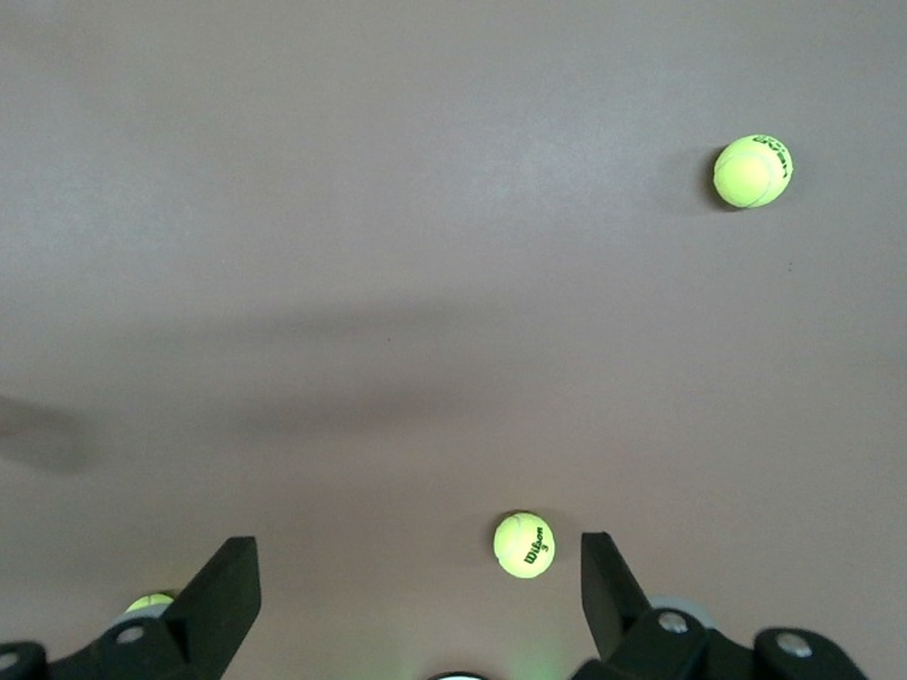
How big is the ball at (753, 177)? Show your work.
True size ~ 6.6 cm
Opposite edges: (753, 135), (753, 207)
Size in the image = 207 - 135 = 72 px
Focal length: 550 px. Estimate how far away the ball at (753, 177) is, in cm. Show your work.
Depth = focal length * true size / size in the image = 550 * 6.6 / 72 = 50.4 cm
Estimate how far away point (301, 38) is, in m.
0.54
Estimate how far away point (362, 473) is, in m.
0.64
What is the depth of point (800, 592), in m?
0.66
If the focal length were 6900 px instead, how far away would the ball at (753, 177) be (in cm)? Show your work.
Depth = focal length * true size / size in the image = 6900 * 6.6 / 72 = 632.5 cm
